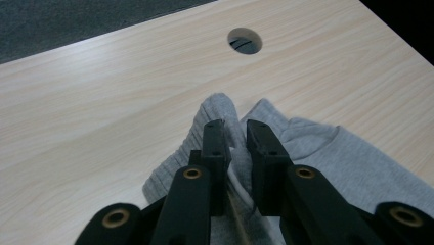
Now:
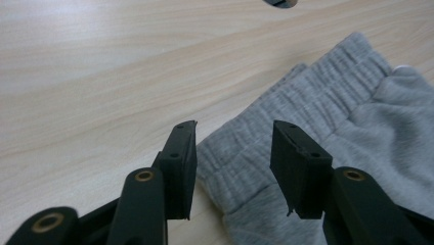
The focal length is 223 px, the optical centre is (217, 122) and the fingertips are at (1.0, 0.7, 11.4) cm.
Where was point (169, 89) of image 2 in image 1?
[167, 127]
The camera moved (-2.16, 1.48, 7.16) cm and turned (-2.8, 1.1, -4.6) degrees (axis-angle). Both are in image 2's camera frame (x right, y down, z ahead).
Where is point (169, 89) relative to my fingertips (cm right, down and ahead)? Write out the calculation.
Same point in image 1: (167, 127)
Lens distortion: small
With the camera's turn undone = (167, 127) rotated by (2.8, -1.1, 4.6) degrees = (163, 112)
Parallax in y = 112 - 89 = 23 px
Pixels from centre = 112 - 122 = -10 px
Depth = (focal length * move down - pixels from centre * move ahead) / parallax = (223 * 1.48 - (-10) * 7.16) / 23 = (330.04 - (-71.6)) / 23 = 401.64 / 23 = 17.5 cm
Right of the camera = (x - centre x) * depth / focal length = (169 - 217) * 17.5 / 223 = -3.8 cm
Down from the camera = (y - centre y) * depth / focal length = (89 - 122) * 17.5 / 223 = -2.6 cm
Offset = (right, down, depth) - fingertips = (-3.8, -2.6, 17.5) - (1.0, 0.7, 11.4) = (-4.8, -3.3, 6.1) cm
Between the fingers? no
